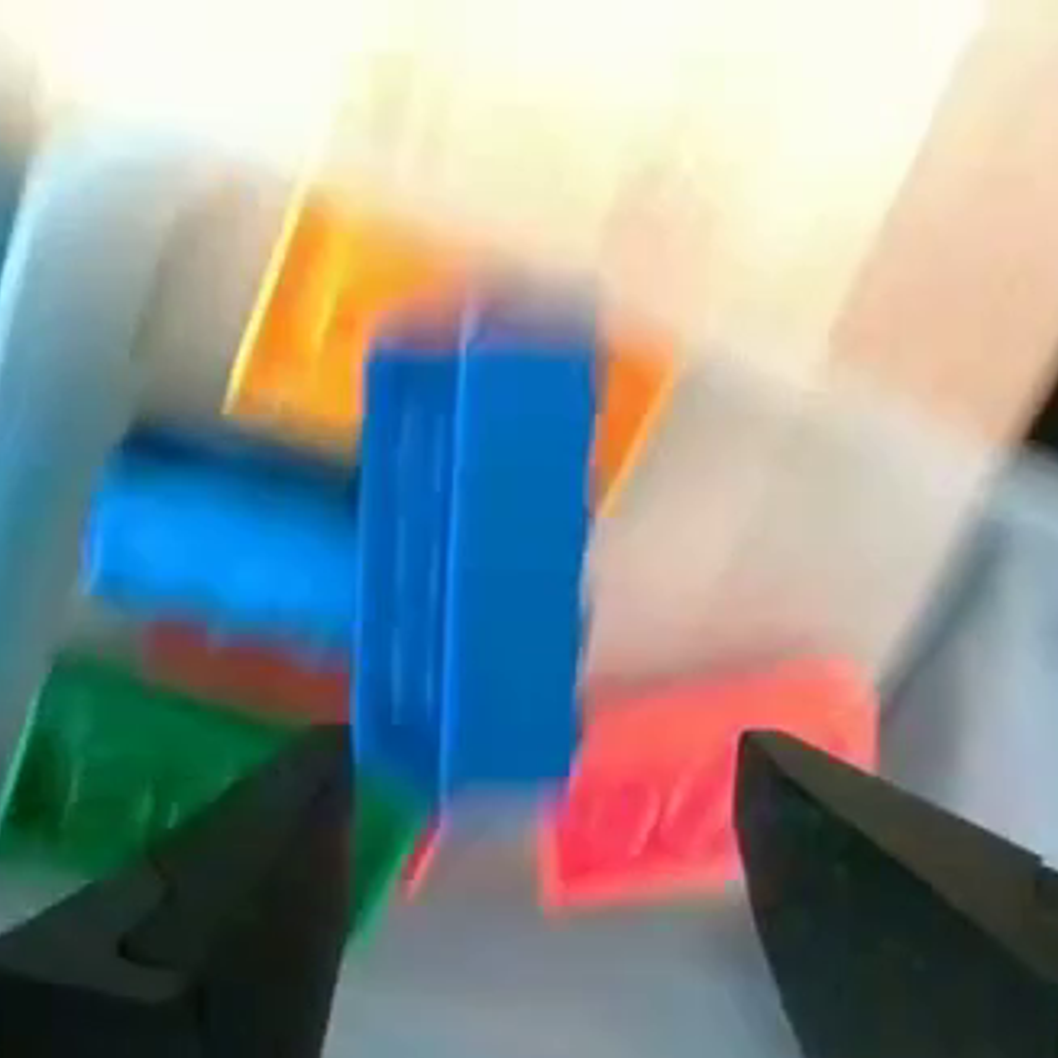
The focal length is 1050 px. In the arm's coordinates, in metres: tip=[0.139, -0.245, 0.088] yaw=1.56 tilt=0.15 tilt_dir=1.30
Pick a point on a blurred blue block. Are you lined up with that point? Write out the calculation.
Blurred blue block: at (473, 554)
Spot straight below the gripper: (478, 675)
Offset right in the picture ≈ 0.000 m
Offset up in the picture ≈ 0.016 m
Picture right, in the arm's axes = (cos(yaw), sin(yaw)) = (cos(1.56), sin(1.56)) = (0.011, 1.000)
Picture up, in the arm's axes = (-sin(yaw), cos(yaw)) = (-1.000, 0.011)
Move = offset right × picture right + offset up × picture up = 0.000 × (0.011, 1.000) + 0.016 × (-1.000, 0.011) = (-0.016, 0.000) m
Target = tip + move = (0.139, -0.245) + (-0.016, 0.000) = (0.123, -0.245) m
Length of the move = √((-0.016)² + 0.000²) = 0.016 m
Lined up (within 0.02 m)? 0.016 < 0.02, so yes
